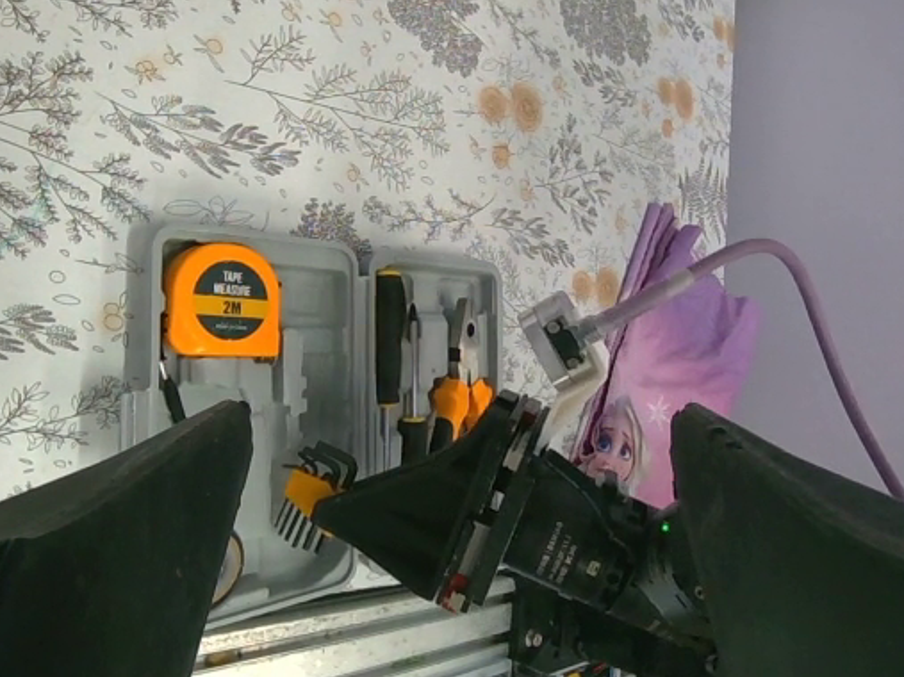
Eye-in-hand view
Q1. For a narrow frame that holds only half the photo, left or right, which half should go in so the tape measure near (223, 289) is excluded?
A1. right

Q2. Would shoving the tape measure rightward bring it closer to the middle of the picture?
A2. yes

